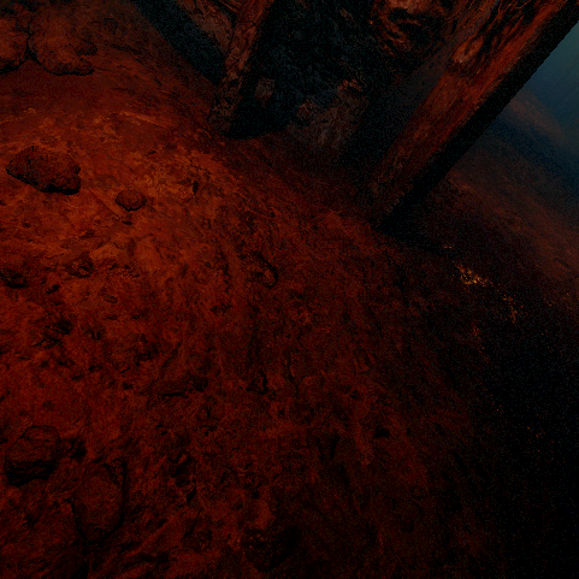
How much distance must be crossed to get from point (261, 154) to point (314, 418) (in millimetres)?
2393

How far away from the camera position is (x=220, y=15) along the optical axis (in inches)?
137

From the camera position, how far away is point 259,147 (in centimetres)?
354

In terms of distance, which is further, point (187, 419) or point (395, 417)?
point (395, 417)

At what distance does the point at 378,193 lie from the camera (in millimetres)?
3261

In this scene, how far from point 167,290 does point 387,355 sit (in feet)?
4.76

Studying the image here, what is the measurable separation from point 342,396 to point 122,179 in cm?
187

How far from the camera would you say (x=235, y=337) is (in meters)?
2.23

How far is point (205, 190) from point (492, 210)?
4.04 metres

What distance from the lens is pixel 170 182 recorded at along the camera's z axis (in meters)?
2.57

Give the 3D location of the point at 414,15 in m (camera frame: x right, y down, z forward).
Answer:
(0.99, -2.16, 2.91)

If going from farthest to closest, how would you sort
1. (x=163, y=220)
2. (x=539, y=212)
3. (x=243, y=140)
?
(x=539, y=212), (x=243, y=140), (x=163, y=220)

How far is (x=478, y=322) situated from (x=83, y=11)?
175 inches

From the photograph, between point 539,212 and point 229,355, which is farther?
point 539,212

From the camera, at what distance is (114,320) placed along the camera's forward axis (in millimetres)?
1974

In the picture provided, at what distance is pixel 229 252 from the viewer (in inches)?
99.9

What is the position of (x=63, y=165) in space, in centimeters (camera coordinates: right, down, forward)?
(-122, -67, 212)

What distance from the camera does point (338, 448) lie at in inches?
81.3

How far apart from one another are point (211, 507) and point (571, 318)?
4.23 metres

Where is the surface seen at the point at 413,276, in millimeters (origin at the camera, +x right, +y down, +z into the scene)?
(1075, -119, 3274)

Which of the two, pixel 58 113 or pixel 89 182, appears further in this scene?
pixel 58 113

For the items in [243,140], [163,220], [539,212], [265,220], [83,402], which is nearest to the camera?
[83,402]

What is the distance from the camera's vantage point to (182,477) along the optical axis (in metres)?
1.74
